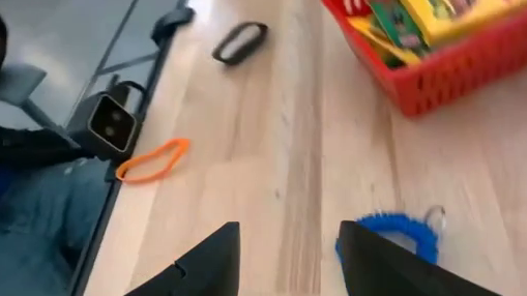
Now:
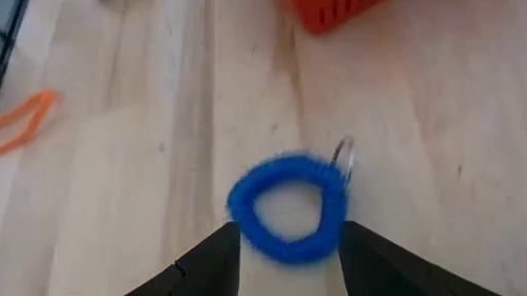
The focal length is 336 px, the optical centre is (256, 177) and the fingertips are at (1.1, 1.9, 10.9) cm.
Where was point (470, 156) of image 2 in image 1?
out of view
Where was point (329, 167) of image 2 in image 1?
[424, 227]
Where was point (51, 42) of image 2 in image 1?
[182, 101]
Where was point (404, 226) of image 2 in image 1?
[483, 279]
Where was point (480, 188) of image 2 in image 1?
out of view
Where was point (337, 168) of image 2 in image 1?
[429, 228]
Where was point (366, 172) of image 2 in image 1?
[453, 234]
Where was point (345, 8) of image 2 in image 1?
[436, 102]
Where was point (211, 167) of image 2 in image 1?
[320, 214]
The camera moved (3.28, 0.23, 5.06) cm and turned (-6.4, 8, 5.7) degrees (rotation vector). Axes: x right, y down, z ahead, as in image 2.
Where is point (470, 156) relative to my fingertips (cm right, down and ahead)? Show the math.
In image 1: out of view, so can't triangulate
Depth by eye ≈ 12.7 cm
Right of the camera = (x - centre x) × depth / focal length = (470 - 256) × 12.7 / 336 = 8.1 cm
Down from the camera = (y - centre y) × depth / focal length = (156 - 177) × 12.7 / 336 = -0.8 cm
From the fingertips = (right, down, depth) - fingertips = (8.1, -0.8, 12.7) - (1.1, 1.9, 10.9) = (7.0, -2.7, 1.8) cm
Would closing now pinch that exact spot? no
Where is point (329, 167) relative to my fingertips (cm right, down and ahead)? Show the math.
In image 1: (424, 227)
Lens distortion: small
Corrected for the turn = (424, 227) rotated by (6.4, -8, -5.7) degrees = (370, 174)
Shift in x = 370 - 329 = 41 px
Pixels from centre = 370 - 256 = 114 px
Depth = (focal length × move right - pixels from centre × move ahead) / shift = (336 × 3.28 - 114 × 5.06) / 41 = (1102.08 - 576.84) / 41 = 525.24 / 41 = 12.8 cm
Right of the camera = (x - centre x) × depth / focal length = (329 - 256) × 12.8 / 336 = 2.8 cm
Down from the camera = (y - centre y) × depth / focal length = (167 - 177) × 12.8 / 336 = -0.4 cm
From the fingertips = (right, down, depth) - fingertips = (2.8, -0.4, 12.8) - (1.1, 1.9, 10.9) = (1.7, -2.3, 1.9) cm
Would closing now pinch that exact spot? no
